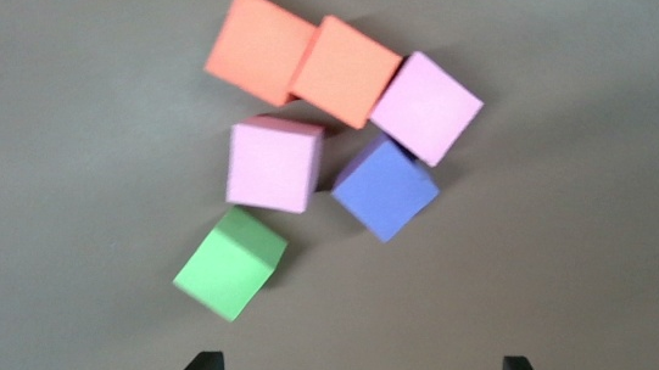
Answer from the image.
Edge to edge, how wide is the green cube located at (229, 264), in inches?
Approximately 2.3 inches
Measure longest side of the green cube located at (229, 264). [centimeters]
Approximately 8.4 centimeters
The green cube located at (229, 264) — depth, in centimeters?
Approximately 38.0 centimeters
